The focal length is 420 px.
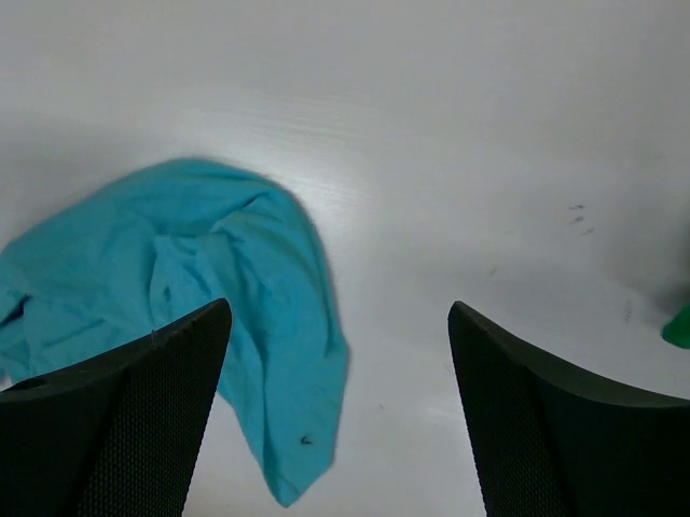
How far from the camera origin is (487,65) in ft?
1.16

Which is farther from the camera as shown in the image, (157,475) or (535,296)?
(535,296)

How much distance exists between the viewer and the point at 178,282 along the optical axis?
390 millimetres

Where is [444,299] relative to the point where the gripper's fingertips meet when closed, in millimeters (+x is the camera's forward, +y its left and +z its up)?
(227, -86, -21)

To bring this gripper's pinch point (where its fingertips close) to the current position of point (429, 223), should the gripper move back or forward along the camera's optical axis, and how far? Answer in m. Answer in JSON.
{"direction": "forward", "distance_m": 0.222}

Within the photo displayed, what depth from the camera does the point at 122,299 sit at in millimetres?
403

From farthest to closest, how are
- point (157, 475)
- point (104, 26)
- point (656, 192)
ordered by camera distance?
point (104, 26), point (656, 192), point (157, 475)

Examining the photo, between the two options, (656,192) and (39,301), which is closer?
(656,192)

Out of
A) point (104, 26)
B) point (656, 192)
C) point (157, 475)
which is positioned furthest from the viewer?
point (104, 26)

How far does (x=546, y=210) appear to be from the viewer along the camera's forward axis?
359 mm

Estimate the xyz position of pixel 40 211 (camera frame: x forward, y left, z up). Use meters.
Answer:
(0.414, 0.311, 0.043)

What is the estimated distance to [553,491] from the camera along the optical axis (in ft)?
0.23

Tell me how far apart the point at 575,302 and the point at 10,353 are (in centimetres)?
54.3

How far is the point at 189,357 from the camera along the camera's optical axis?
0.375 ft

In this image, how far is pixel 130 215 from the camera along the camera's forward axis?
1.293ft

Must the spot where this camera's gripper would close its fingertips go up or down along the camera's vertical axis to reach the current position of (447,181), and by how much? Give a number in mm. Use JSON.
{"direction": "up", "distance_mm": 83}

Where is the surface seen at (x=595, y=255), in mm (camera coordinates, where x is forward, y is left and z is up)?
(358, -205, 0)

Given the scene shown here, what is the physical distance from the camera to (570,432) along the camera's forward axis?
65 millimetres

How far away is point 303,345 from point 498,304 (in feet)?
0.59

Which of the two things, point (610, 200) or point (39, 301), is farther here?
point (39, 301)

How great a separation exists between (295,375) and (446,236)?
188 millimetres

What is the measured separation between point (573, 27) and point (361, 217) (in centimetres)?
23.3

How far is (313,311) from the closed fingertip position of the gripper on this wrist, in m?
0.24

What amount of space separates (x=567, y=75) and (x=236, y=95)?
28.4 cm

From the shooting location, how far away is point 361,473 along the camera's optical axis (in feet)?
1.32

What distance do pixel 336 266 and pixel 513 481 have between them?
0.30 meters

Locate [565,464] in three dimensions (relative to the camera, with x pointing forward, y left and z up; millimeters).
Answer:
(67, -34, -34)
